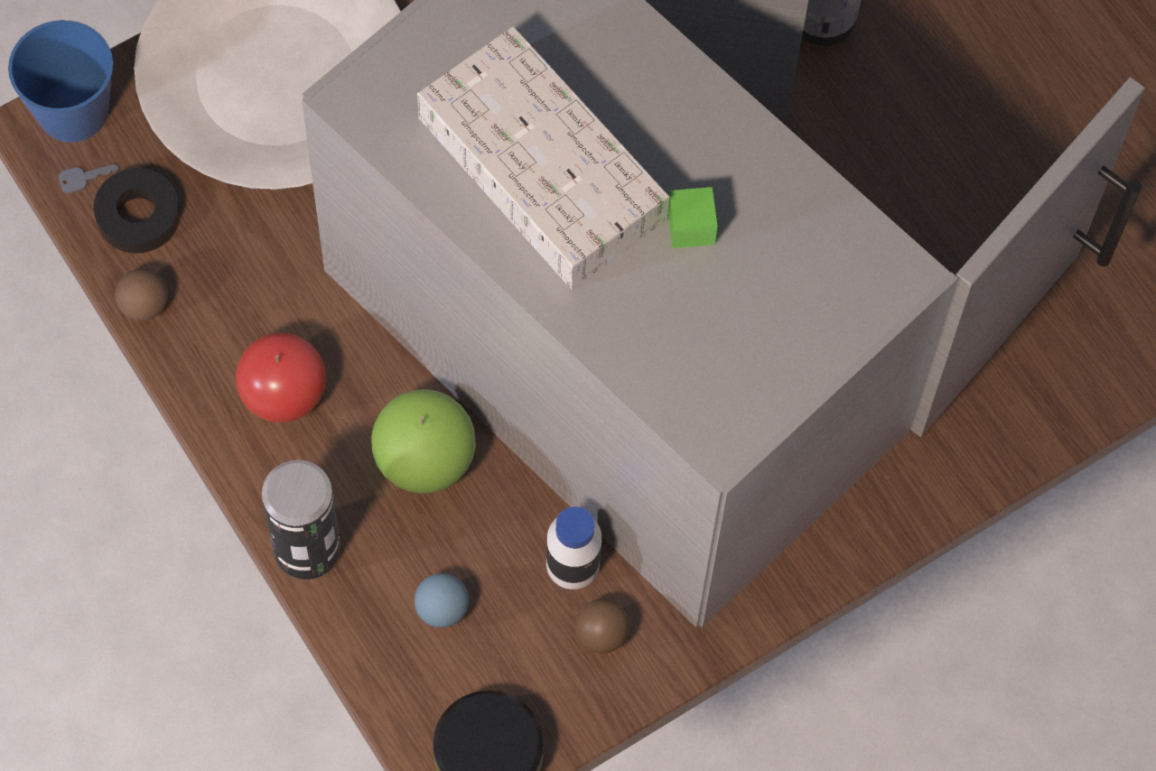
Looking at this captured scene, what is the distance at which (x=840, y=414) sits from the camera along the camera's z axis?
88.66 inches

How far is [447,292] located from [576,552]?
230mm

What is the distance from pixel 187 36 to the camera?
2.617m

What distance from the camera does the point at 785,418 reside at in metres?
2.178

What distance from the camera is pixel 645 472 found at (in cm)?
225.3

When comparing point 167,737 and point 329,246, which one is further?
point 167,737

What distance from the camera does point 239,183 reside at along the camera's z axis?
2.549 metres

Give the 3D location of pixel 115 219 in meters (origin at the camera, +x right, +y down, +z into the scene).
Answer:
(-0.383, -0.137, 2.538)

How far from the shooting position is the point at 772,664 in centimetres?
320.8

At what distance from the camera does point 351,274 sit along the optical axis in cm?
249.1

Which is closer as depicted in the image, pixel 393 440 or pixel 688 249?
pixel 688 249

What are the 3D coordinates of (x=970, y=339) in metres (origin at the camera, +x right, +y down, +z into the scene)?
(0.304, -0.036, 2.376)

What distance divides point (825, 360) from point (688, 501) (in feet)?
0.468

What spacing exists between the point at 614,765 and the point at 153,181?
91.7 centimetres

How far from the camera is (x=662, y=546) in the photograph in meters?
2.349

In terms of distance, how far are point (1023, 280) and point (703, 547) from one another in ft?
1.159

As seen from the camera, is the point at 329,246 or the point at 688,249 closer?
the point at 688,249
